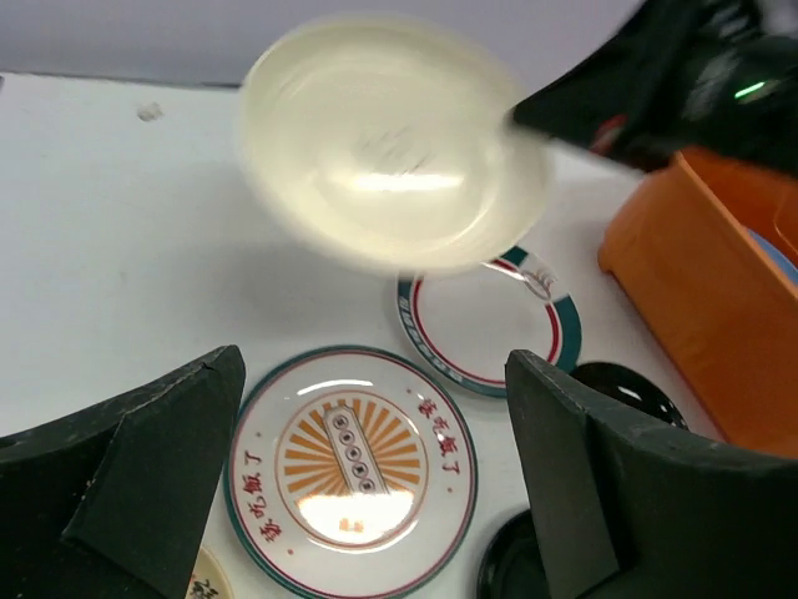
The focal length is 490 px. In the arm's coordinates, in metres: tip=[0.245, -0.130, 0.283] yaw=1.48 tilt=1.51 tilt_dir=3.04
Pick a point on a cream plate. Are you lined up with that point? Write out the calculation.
Cream plate: at (378, 144)
Going straight down, the gripper lands at: (290, 530)
Error right in the picture ≈ 0.015 m
Error up in the picture ≈ 0.202 m
Picture right, in the arm's axes = (cos(yaw), sin(yaw)) = (cos(1.48), sin(1.48)) = (0.091, 0.996)
Picture up, in the arm's axes = (-sin(yaw), cos(yaw)) = (-0.996, 0.091)
Move = error right × picture right + error up × picture up = 0.015 × (0.091, 0.996) + 0.202 × (-0.996, 0.091) = (-0.200, 0.033) m
Goal = tip + move = (0.245, -0.130) + (-0.200, 0.033) = (0.045, -0.097) m
Distance to move = √((-0.200)² + 0.033²) = 0.203 m
Lined up (within 0.02 m)? 0.203 ≥ 0.02, so no
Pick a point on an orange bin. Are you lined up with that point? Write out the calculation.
Orange bin: at (707, 290)
Going straight down, the gripper lands at: (290, 530)
Error right in the picture ≈ 0.356 m
Error up in the picture ≈ 0.210 m
Picture right, in the arm's axes = (cos(yaw), sin(yaw)) = (cos(1.48), sin(1.48)) = (0.091, 0.996)
Picture up, in the arm's axes = (-sin(yaw), cos(yaw)) = (-0.996, 0.091)
Move = error right × picture right + error up × picture up = 0.356 × (0.091, 0.996) + 0.210 × (-0.996, 0.091) = (-0.177, 0.374) m
Goal = tip + move = (0.245, -0.130) + (-0.177, 0.374) = (0.068, 0.244) m
Distance to move = √((-0.177)² + 0.374²) = 0.414 m
Lined up (within 0.02 m)? 0.414 ≥ 0.02, so no
